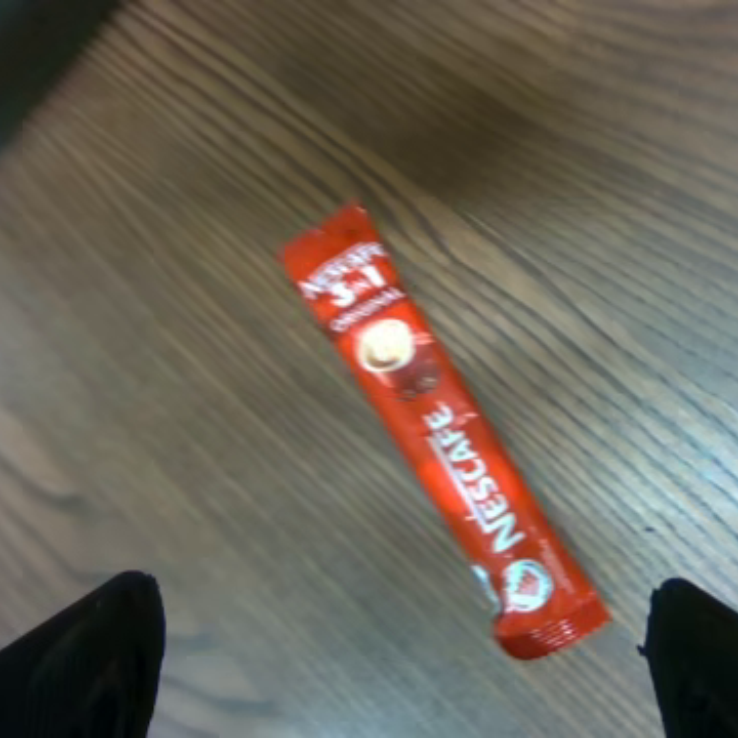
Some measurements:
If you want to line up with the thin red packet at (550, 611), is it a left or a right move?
Right
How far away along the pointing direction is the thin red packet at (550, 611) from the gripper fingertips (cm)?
Approximately 7.4 cm
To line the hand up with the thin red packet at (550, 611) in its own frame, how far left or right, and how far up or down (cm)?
4.0 cm to the right / 7.3 cm down
